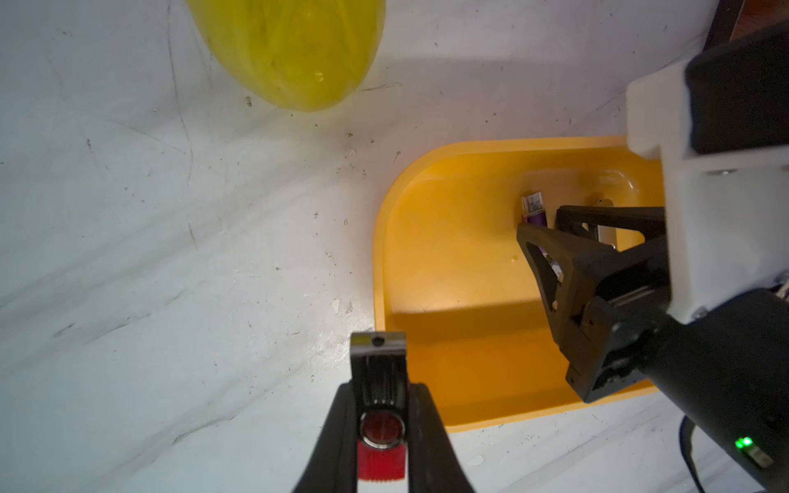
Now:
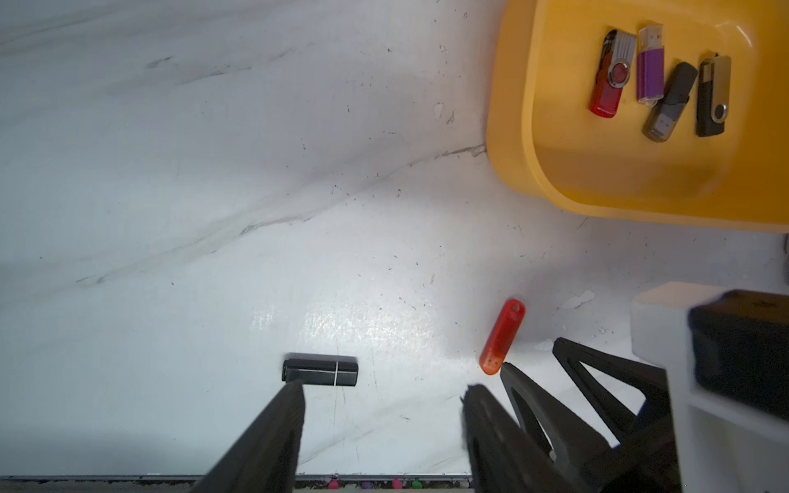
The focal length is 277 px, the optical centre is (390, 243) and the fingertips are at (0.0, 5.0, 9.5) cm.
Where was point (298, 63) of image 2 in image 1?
[194, 300]
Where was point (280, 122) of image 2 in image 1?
[188, 350]
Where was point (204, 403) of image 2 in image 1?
out of view
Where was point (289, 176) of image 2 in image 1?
[206, 391]
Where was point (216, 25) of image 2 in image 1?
[108, 288]
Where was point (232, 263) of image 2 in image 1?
[171, 466]
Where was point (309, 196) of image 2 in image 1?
[230, 399]
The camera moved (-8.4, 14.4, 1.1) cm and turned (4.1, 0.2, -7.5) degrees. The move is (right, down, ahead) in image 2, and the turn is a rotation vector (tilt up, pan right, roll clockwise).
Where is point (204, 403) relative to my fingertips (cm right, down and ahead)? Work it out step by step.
Match in image 1: out of view, so can't triangulate
Estimated depth ≈ 20.9 cm
Right of the camera ≈ -14.1 cm
Down from the camera ≈ 11.4 cm
From the fingertips = (right, down, depth) - fingertips = (-14.1, 11.4, 20.9) - (0.0, 5.0, 9.5) = (-14.1, 6.4, 11.4) cm
Between the fingers? no
